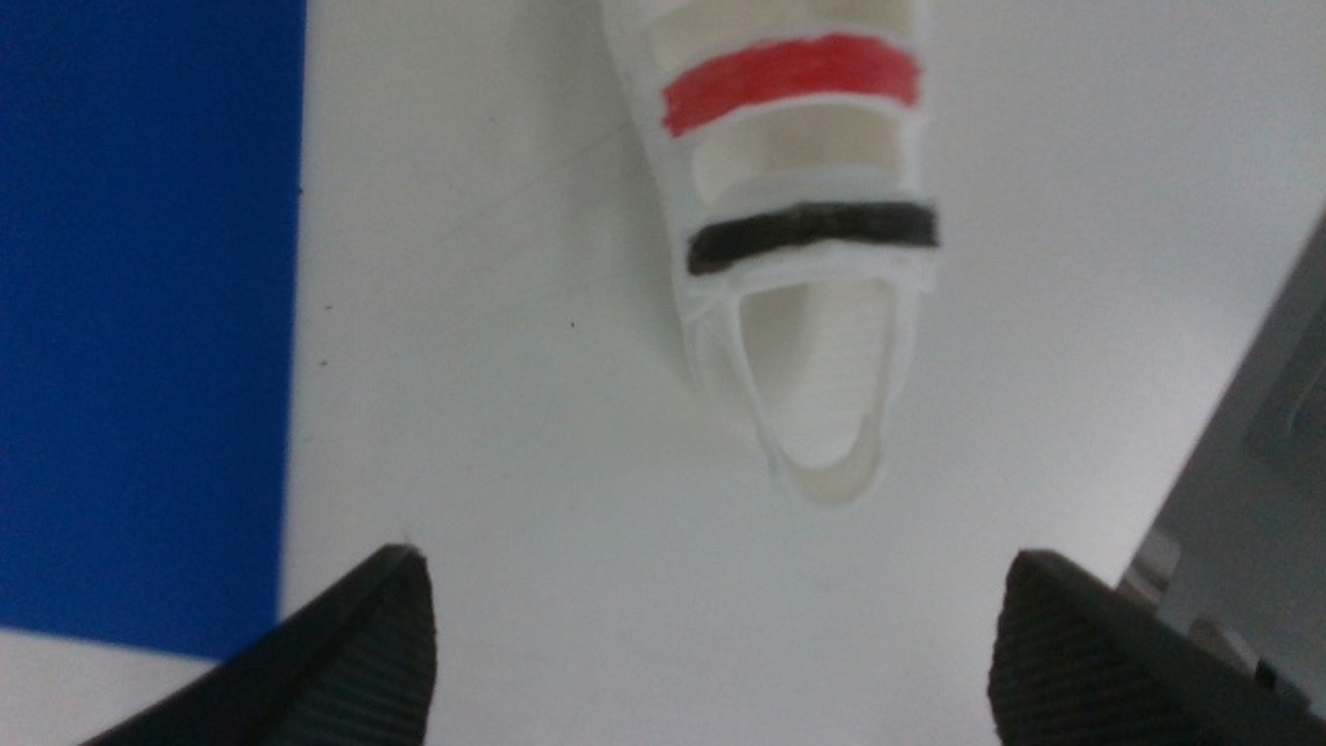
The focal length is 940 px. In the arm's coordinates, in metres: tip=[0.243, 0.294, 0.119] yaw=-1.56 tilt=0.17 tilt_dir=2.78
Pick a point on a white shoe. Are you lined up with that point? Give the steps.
White shoe: at (798, 228)
Where the gripper would land: (723, 347)
Gap right in the image ≈ 0.010 m
Gap up in the image ≈ 0.035 m
Image right, in the arm's axes = (cos(yaw), sin(yaw)) = (cos(-1.56), sin(-1.56)) = (0.011, -1.000)
Image up, in the arm's axes = (-sin(yaw), cos(yaw)) = (1.000, 0.011)
Move = gap right * image right + gap up * image up = 0.010 * (0.011, -1.000) + 0.035 * (1.000, 0.011) = (0.035, -0.010) m
Target = tip + move = (0.243, 0.294) + (0.035, -0.010) = (0.278, 0.284) m
Distance to move = sqrt(0.035^2 + (-0.010)^2) = 0.036 m
Lined up (within 0.02 m)? 0.036 >= 0.02, so no
